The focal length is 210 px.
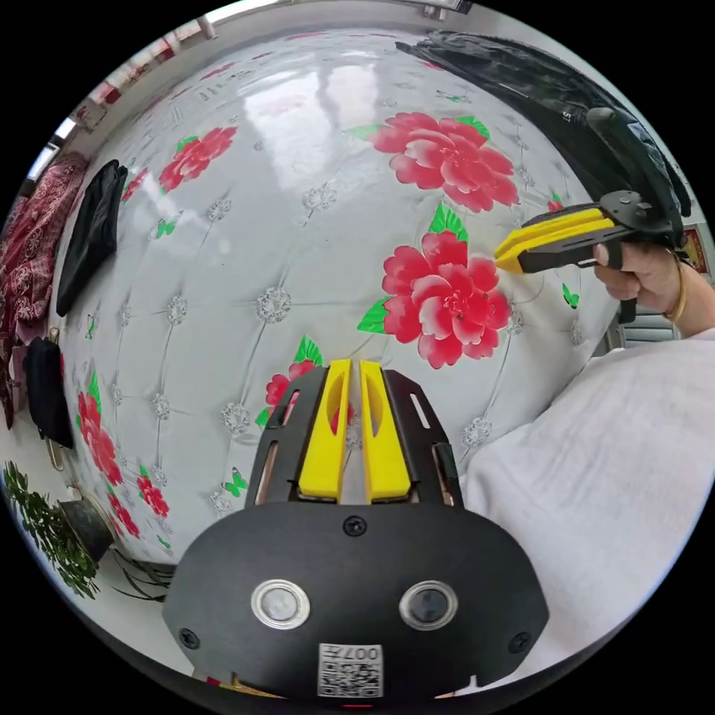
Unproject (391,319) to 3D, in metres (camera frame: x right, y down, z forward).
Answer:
(0.026, -0.039, 0.182)

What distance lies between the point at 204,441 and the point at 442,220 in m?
0.35

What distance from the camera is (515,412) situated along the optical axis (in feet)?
0.61

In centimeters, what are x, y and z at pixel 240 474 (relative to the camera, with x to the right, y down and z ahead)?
(-13.1, 12.0, 18.7)

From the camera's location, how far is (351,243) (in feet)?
0.58

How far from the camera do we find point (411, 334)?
0.18 metres

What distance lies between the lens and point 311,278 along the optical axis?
0.588ft

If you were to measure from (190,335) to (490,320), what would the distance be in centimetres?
31.1

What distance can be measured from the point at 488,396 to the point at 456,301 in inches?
3.90

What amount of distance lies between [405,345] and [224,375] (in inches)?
6.96

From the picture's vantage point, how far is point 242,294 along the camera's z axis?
17.9 cm

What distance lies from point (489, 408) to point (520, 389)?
4.5 centimetres

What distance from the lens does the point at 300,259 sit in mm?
178

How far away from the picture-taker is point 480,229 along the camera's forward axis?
17.8 centimetres

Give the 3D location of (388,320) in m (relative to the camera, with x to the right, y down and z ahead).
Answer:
(0.024, -0.037, 0.182)

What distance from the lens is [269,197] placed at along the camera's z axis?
0.17m

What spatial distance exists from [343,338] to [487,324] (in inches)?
5.54

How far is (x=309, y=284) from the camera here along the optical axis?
17.9 centimetres
